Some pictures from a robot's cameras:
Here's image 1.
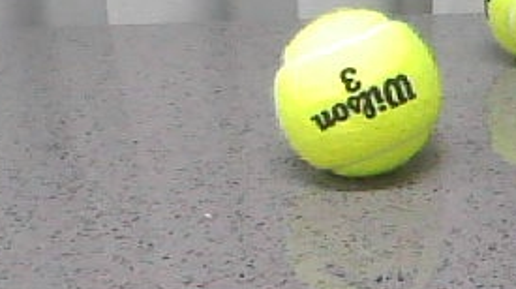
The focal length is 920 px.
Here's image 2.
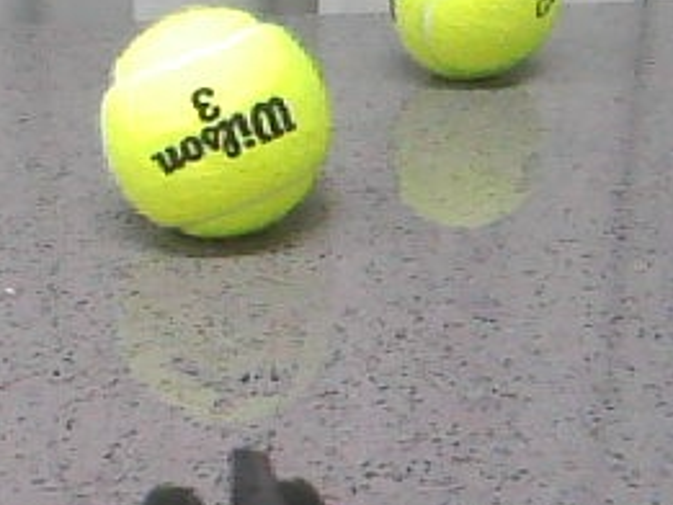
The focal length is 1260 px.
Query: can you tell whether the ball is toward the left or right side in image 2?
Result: left
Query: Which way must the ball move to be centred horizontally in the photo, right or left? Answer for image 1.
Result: left
